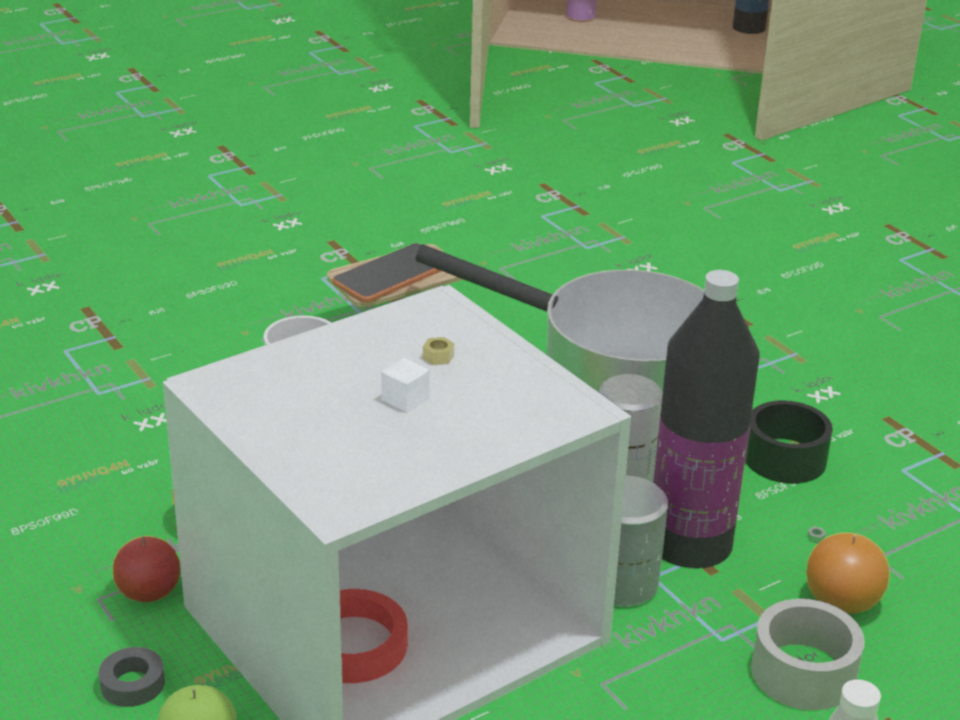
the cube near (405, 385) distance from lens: 137 cm
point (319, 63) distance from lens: 271 cm
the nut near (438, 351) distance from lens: 144 cm
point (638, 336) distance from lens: 194 cm
